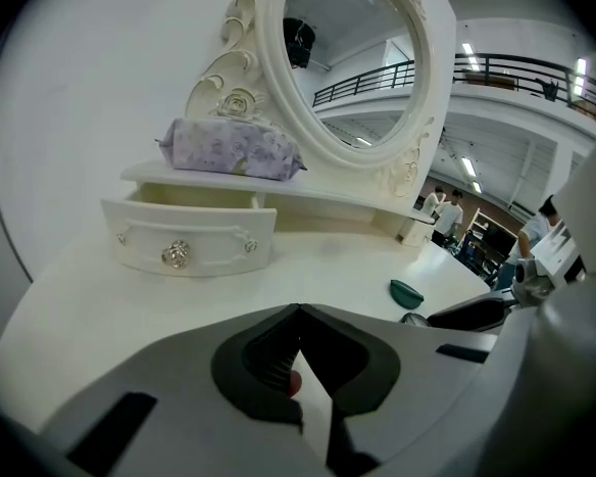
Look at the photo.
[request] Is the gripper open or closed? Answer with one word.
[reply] Closed
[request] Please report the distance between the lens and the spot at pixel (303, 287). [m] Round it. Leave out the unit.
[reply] 0.17
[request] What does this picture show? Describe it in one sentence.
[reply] A robot's gripper faces a white dressing table with an ornate oval mirror, an open drawer and a purple floral pack, with people in a large room behind it.
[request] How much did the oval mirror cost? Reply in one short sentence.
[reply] The photo can't tell us what the mirror cost.
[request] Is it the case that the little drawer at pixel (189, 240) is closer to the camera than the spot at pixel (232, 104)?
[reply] yes
